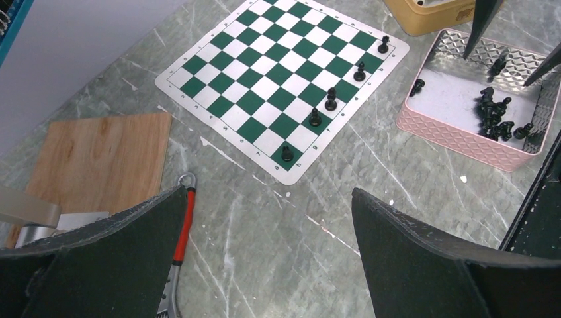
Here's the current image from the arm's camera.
- Suppose a robot must pull the wooden plate at pixel x=99, y=159, not push it, so it ends up further off-centre in the image. Which side of the wooden plate at pixel x=99, y=159 should the gripper hold, left or right?
[A] right
[B] left
- B
- Compared with the spot now at the image centre, does the wooden plate at pixel x=99, y=159 slip out of the picture earlier or later when the camera turns right?
[A] later
[B] earlier
- B
